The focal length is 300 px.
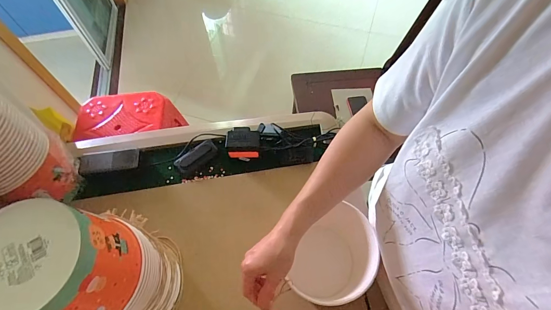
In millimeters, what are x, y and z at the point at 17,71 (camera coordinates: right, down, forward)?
(-978, -317, 1131)

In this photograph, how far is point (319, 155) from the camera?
69.2 centimetres

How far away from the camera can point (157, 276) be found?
0.472m

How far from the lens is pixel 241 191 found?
2.201ft

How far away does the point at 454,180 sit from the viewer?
0.936ft

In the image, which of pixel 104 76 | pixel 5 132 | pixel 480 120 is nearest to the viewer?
pixel 480 120

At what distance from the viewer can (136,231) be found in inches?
18.53

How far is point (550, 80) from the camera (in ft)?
0.684

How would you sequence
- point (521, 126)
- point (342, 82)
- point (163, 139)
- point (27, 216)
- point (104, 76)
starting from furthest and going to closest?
point (104, 76) > point (342, 82) > point (163, 139) > point (27, 216) > point (521, 126)

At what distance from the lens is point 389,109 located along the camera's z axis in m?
0.377

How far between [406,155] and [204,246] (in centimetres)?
45.3

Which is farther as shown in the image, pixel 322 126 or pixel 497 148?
pixel 322 126

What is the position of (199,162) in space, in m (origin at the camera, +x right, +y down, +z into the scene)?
(-0.179, 0.016, 0.699)

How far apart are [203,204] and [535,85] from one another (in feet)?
1.908

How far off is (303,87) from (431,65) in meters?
0.934

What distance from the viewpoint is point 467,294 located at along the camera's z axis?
0.899 feet

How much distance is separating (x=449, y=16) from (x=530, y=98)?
0.108m

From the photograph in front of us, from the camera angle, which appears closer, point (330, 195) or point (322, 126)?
point (330, 195)

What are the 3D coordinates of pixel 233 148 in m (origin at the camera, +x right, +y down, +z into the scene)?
(-0.092, -0.014, 0.654)

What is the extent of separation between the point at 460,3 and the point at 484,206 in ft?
0.593

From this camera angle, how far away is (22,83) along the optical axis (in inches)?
45.33

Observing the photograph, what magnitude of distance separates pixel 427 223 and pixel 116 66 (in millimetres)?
2505

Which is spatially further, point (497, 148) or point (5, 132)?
point (5, 132)
